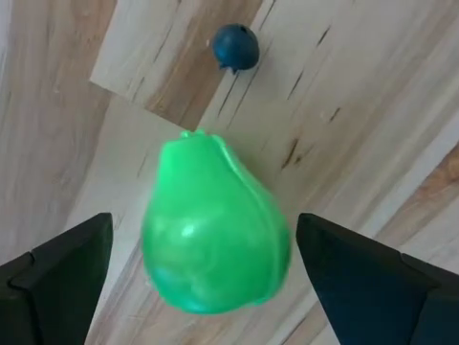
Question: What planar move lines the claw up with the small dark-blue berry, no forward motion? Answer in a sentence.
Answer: Jog 0.6 centimeters right and 6.0 centimeters up.

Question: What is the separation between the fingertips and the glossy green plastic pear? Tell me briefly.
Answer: 1.8 centimeters.

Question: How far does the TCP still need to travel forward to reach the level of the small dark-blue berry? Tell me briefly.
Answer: Something like 0.8 centimeters.

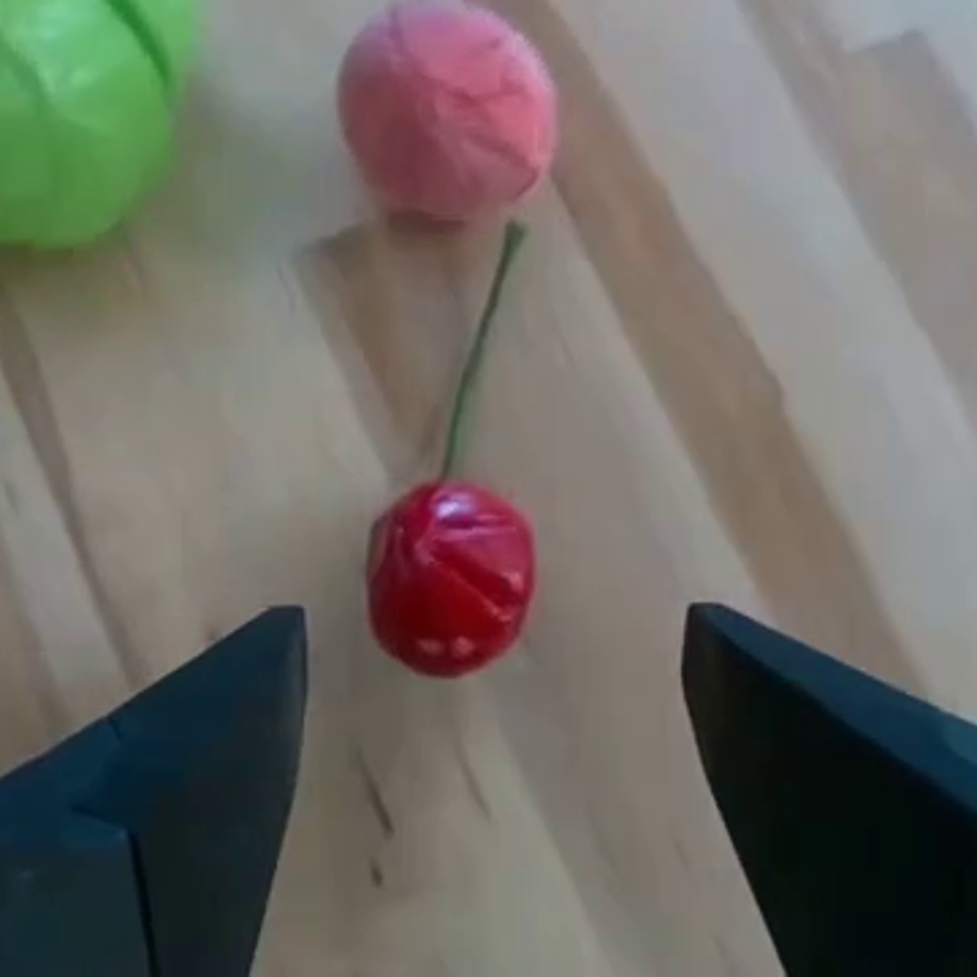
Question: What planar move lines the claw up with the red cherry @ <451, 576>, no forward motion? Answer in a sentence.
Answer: Jog 0.7 centimeters left and 0.5 centimeters up.

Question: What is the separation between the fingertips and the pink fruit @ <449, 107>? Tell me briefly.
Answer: 7.1 centimeters.

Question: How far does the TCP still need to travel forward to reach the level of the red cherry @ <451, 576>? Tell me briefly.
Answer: Something like 0.7 centimeters.

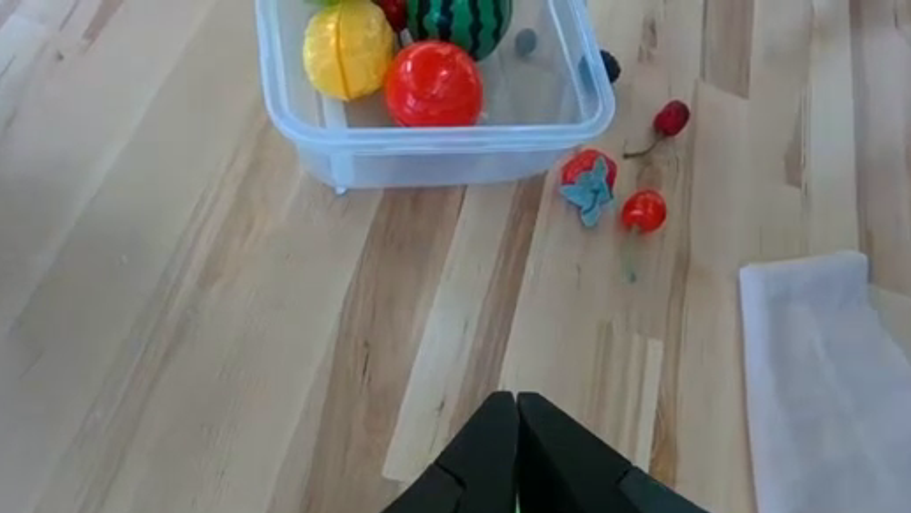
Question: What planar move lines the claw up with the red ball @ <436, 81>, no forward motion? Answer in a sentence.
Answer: Jog 3.1 centimeters left and 7.2 centimeters up.

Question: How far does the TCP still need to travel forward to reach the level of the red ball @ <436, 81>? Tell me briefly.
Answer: Something like 23.1 centimeters.

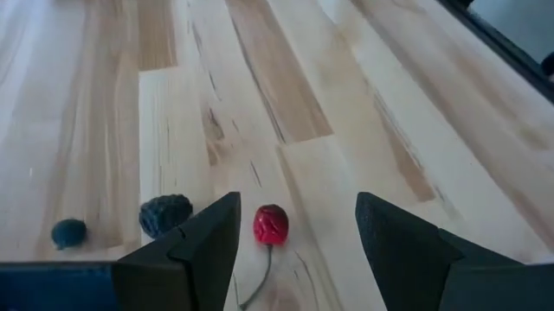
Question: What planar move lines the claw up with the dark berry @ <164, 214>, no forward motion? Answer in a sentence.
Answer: Jog 6.9 centimeters left and 2.1 centimeters down.

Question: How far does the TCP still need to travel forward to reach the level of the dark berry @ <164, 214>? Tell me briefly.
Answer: Something like 2.8 centimeters.

